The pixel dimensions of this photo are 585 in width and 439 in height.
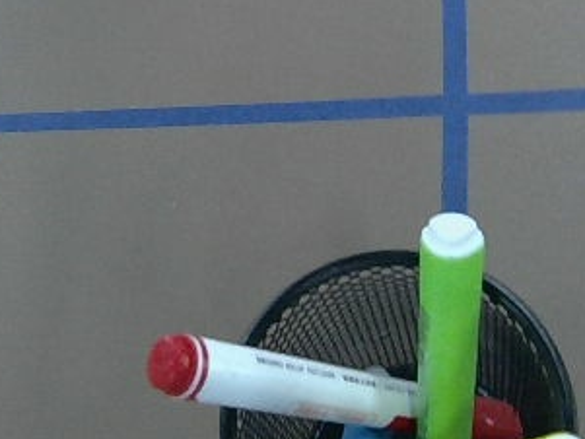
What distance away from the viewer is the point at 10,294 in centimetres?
37.8

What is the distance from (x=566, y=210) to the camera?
0.346m

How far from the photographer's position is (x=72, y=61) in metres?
0.428

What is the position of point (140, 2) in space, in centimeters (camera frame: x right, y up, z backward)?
(-7.4, 10.6, -43.4)

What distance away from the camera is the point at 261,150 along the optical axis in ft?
1.263

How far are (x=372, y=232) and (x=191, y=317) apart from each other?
80mm

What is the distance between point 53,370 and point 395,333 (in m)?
0.146

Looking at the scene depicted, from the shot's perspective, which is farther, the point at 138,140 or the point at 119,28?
the point at 119,28

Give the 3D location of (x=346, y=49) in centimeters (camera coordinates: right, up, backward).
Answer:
(2.4, 7.5, -39.8)

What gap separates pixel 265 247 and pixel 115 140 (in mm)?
91

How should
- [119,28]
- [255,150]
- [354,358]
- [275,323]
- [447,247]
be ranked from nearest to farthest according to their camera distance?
[447,247], [275,323], [354,358], [255,150], [119,28]

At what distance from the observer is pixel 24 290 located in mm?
378

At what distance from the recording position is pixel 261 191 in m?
0.376

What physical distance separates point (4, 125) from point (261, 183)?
0.436ft

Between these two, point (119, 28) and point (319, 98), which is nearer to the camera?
point (319, 98)

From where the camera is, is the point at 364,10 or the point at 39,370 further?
the point at 364,10

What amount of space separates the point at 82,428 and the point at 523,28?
24.5 centimetres

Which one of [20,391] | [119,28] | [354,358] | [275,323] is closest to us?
[275,323]

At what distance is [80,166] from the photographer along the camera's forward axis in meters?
0.400

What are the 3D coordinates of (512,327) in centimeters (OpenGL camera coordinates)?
(6.1, -3.0, -25.2)

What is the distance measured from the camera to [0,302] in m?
0.378

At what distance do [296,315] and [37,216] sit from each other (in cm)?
16.5

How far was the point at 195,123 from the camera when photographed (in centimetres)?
39.8
